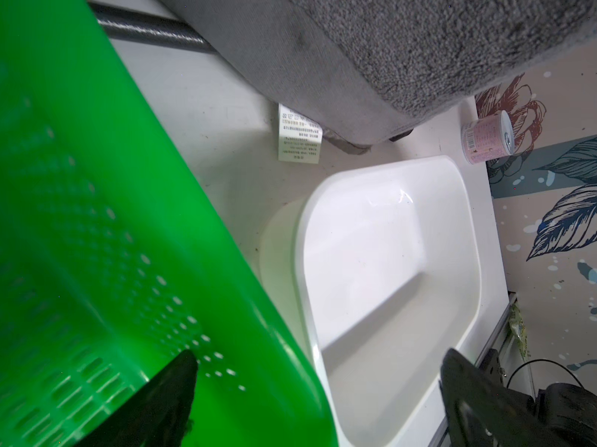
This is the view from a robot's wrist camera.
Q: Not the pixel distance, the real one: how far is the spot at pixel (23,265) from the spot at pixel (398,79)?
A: 19.8 cm
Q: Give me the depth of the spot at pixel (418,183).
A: 29.6 cm
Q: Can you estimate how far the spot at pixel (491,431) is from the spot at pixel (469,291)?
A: 24.1 cm
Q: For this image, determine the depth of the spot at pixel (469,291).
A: 26.5 cm
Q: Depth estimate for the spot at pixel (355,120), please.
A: 17.9 cm
